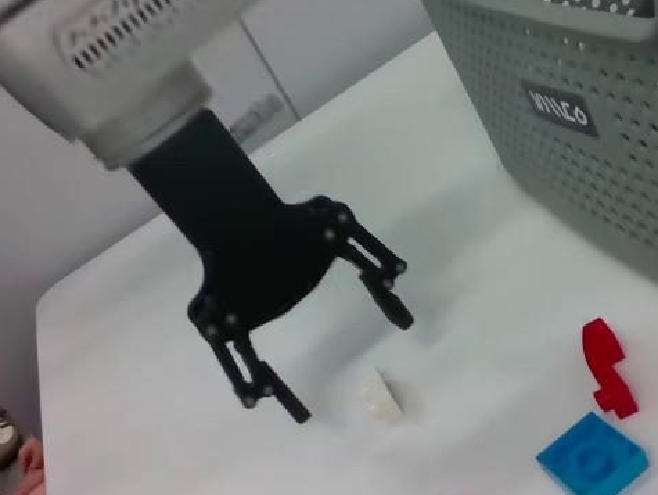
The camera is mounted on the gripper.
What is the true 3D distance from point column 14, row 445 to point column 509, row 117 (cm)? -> 203.6
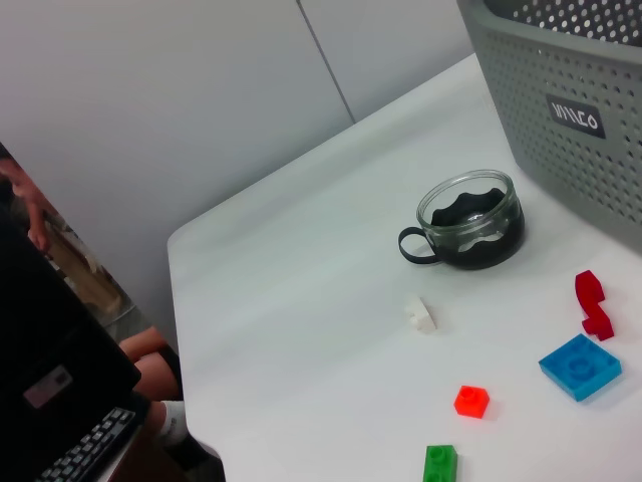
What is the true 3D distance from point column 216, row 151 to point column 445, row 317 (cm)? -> 46.1
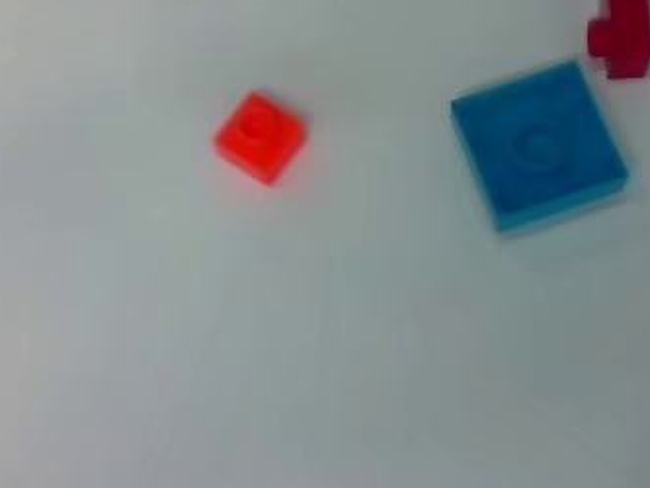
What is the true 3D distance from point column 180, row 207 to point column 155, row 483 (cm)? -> 6.4
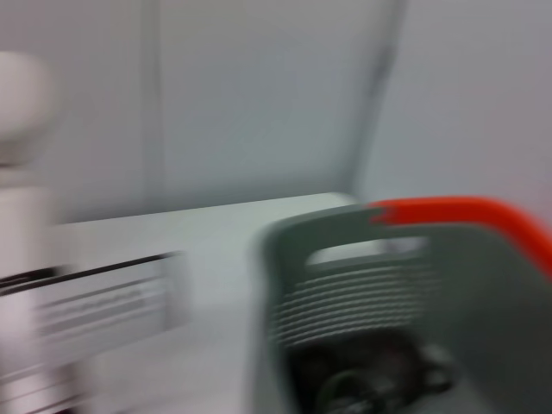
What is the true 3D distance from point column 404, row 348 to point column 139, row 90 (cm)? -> 42.3
